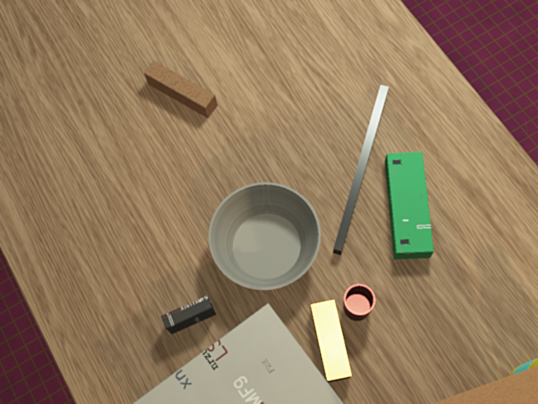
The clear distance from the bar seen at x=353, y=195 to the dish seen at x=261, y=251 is 2.5cm.
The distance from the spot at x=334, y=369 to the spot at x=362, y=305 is 7.9cm.
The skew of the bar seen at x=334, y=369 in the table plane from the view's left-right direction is 79 degrees.
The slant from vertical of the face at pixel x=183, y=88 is 89 degrees.
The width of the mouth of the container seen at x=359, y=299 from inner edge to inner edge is 2.9cm.
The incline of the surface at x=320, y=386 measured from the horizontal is 0 degrees.
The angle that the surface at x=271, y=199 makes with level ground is 65 degrees.
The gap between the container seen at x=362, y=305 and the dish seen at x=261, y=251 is 4.4cm.
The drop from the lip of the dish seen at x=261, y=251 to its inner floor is 4.0cm.
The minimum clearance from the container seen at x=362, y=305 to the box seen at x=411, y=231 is 5.2cm.
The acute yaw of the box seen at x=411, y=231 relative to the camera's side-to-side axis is 88 degrees.
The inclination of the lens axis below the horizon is 70 degrees.
